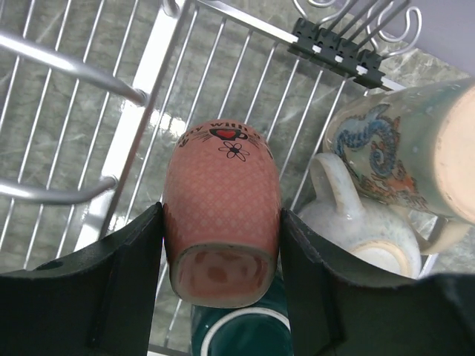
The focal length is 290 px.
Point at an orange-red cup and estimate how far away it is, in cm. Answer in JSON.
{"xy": [221, 193], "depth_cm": 12.0}
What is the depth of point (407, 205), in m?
0.18
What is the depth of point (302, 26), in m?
0.23
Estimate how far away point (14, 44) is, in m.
0.13
